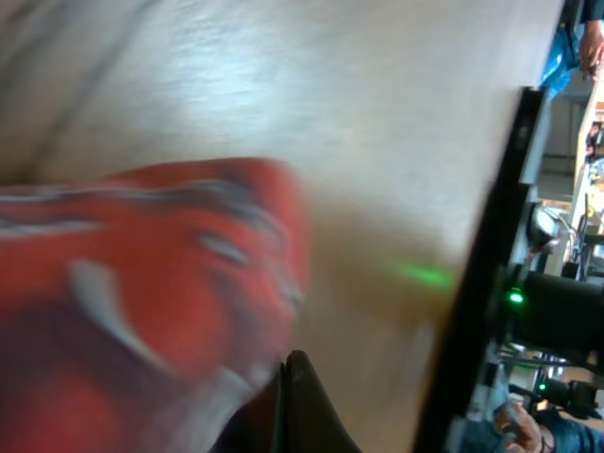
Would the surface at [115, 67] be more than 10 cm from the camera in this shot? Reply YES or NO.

NO

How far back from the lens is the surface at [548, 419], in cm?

105.5 cm

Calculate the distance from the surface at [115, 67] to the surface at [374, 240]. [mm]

131 mm

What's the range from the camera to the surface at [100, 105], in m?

0.076 m

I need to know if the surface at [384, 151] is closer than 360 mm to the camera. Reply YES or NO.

YES

